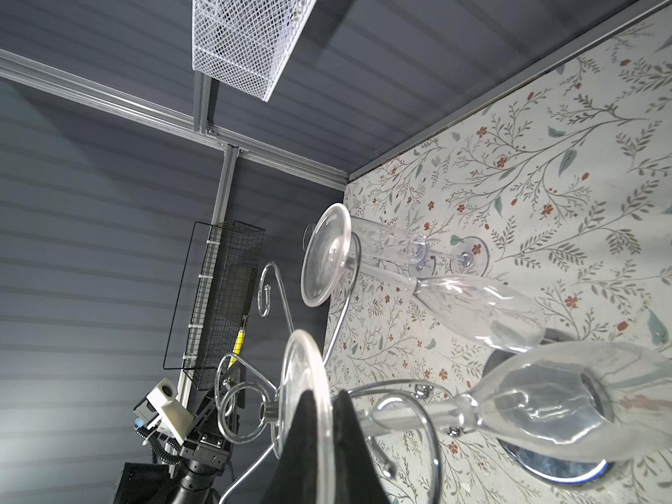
From this vantage point, how far off is point 289,200?
Answer: about 90.5 centimetres
farther from camera: point 452,443 than point 605,266? True or false?
Answer: true
what depth is point 81,466 at
Answer: about 64.0 centimetres
Tell me the distance between point 289,200 and point 81,466.
Answer: about 80.5 centimetres
What's the camera's distance to point 18,348?
Answer: about 59.8 centimetres
Roughly how far is point 94,154 from point 452,443 in the actual scene?
Answer: about 95.6 centimetres
In this picture, how far from the camera is point 94,154?
Answer: about 67.6 centimetres
